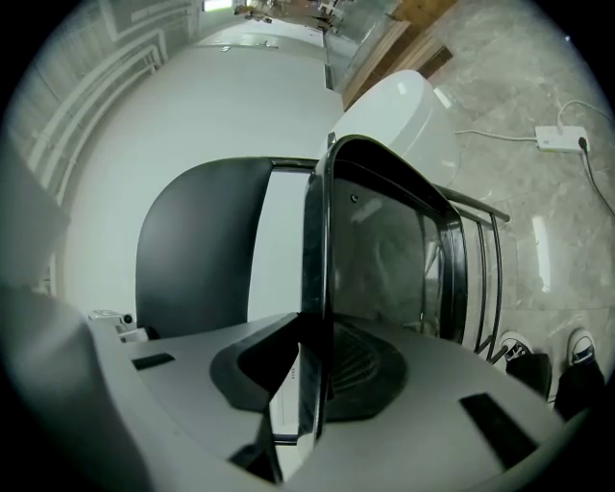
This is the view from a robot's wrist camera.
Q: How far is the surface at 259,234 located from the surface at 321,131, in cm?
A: The distance is about 98.2 cm.
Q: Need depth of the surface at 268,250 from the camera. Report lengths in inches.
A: That's 31.1 in.
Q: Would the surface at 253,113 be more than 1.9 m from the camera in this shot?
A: no
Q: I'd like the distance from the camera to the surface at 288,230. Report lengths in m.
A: The depth is 0.837 m.
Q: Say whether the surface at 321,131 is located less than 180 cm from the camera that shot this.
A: yes
